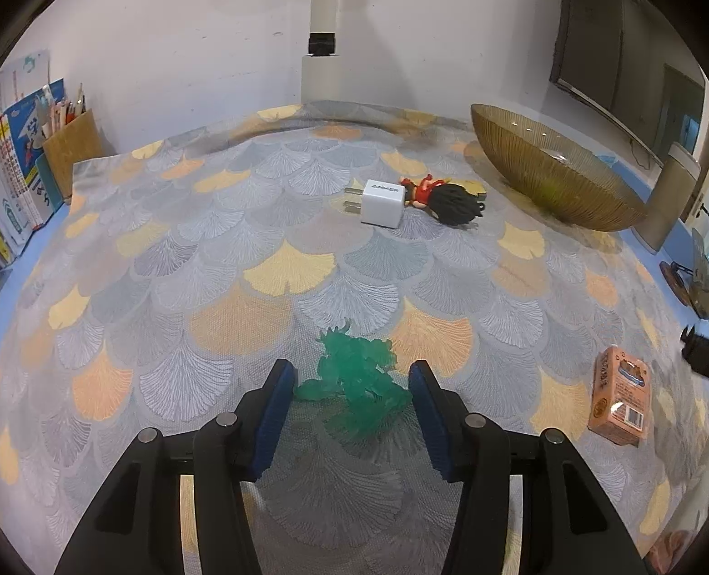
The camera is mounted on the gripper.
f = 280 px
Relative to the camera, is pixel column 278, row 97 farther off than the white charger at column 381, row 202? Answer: Yes
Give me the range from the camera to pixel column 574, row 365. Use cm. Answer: In this image, the depth of pixel column 574, row 365 is roughly 13.4 cm.
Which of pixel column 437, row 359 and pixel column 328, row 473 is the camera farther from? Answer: Of pixel column 437, row 359 and pixel column 328, row 473, the one with the larger depth is pixel column 437, row 359.
